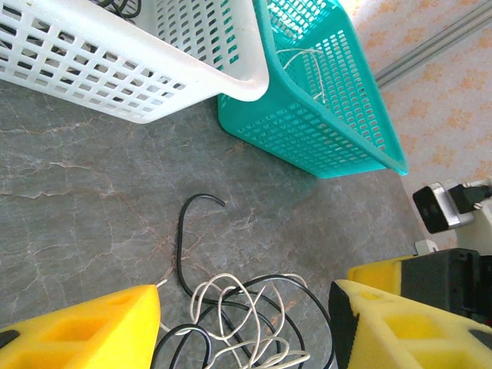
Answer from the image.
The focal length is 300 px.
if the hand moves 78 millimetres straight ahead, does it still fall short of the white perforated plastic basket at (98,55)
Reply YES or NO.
YES
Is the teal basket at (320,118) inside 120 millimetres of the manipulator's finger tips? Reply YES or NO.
NO
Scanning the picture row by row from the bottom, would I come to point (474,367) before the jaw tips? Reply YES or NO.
YES
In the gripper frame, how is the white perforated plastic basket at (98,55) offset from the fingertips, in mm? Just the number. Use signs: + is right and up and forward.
-77, 65, 98
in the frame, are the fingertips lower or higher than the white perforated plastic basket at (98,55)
lower
